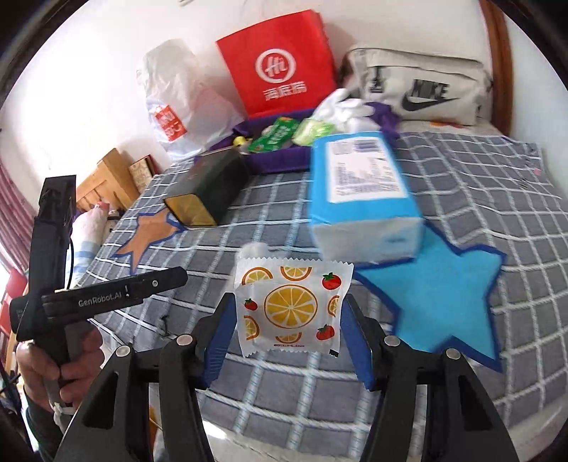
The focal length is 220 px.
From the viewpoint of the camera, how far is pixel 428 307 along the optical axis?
141 millimetres

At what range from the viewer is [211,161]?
0.30 meters

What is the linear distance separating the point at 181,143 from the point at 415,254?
1.845ft

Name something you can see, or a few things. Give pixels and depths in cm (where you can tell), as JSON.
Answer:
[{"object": "orange star", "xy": [149, 234], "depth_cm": 33.4}, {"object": "blue tissue pack", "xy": [359, 192], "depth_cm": 16.7}, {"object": "grid bedspread", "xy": [479, 199]}, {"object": "fruit-print tissue pack", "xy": [291, 310], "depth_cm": 11.7}]

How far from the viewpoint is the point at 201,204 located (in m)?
0.26

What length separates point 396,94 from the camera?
0.33 metres

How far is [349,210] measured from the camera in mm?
160

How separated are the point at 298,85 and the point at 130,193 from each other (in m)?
0.89

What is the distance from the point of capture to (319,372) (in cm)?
14.0

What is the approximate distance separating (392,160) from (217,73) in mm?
586

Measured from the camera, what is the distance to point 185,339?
0.07 meters

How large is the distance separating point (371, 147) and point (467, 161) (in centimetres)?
19.5

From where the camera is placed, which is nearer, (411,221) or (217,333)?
(217,333)

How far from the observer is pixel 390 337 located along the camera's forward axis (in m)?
0.07

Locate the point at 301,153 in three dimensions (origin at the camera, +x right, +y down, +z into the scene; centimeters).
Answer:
(1.9, -12.5, 29.2)

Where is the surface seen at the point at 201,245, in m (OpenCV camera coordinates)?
(-0.113, 0.004, 0.270)

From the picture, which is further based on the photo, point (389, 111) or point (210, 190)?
point (389, 111)

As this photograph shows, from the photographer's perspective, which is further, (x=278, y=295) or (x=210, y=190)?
(x=210, y=190)
